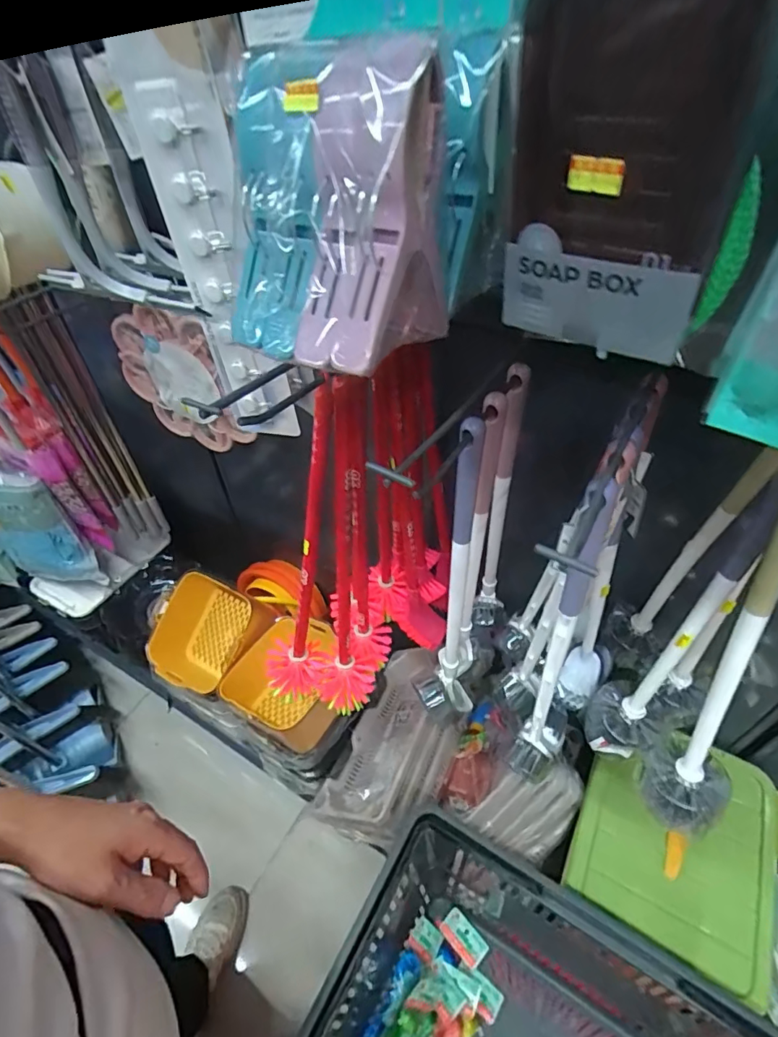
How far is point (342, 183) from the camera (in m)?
0.23
